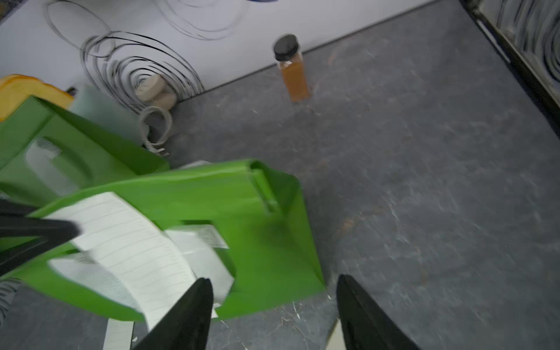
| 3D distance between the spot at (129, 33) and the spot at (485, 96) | 69.0 cm |
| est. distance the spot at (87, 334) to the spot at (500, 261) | 66.5 cm |
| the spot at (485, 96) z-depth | 27.9 cm |
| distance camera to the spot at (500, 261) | 21.3 cm |
